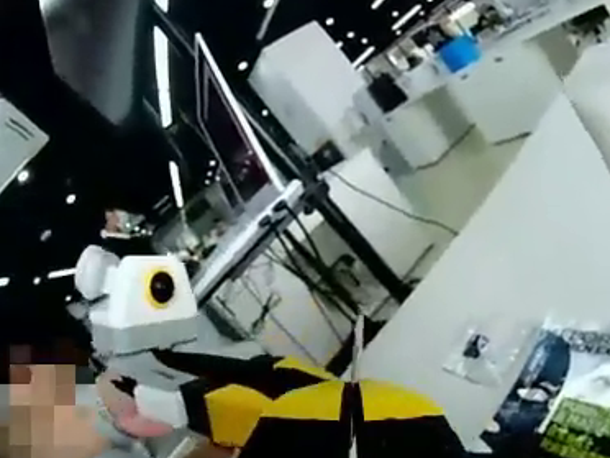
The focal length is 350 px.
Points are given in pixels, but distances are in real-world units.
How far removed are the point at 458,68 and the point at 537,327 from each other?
2848mm

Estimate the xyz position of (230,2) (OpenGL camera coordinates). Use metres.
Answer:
(-0.878, 2.387, -3.076)

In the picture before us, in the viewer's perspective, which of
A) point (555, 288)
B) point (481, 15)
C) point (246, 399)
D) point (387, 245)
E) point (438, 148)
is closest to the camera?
point (246, 399)

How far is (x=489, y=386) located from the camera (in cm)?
21.2

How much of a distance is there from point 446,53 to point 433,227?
151.0cm

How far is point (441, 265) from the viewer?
0.412 m

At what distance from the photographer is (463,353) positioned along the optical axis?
10.32 inches

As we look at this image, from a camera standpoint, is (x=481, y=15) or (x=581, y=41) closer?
(x=581, y=41)

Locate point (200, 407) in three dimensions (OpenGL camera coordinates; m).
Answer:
(-0.055, -0.089, -0.153)

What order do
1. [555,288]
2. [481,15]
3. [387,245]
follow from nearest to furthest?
[555,288] < [387,245] < [481,15]

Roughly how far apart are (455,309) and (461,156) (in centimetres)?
307.9

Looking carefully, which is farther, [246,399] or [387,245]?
[387,245]

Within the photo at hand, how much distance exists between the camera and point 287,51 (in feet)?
12.795

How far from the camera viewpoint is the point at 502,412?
0.595 ft

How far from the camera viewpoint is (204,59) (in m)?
0.416

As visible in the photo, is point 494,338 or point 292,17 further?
point 292,17

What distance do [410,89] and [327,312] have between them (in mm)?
2346

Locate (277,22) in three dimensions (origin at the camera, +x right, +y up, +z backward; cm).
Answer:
(-43.3, 266.7, -393.2)

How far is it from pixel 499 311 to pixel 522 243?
0.094 meters

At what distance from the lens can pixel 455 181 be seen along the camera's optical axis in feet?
8.654

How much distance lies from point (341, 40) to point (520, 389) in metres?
5.514

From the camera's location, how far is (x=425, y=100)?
3215 millimetres

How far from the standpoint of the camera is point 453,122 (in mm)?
3318
